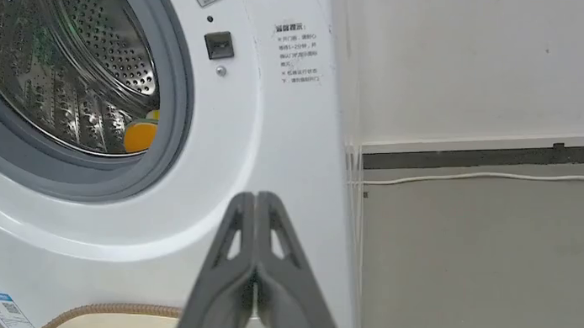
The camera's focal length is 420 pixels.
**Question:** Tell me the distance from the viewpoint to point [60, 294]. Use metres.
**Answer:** Approx. 0.565 m

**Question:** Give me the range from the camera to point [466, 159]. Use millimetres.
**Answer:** Approx. 943 mm

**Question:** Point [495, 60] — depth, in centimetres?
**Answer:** Approx. 83.1 cm

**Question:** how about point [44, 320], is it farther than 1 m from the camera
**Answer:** No

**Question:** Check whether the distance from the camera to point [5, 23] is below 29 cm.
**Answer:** No

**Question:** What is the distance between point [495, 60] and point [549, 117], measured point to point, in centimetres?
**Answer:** Approx. 16.7 cm

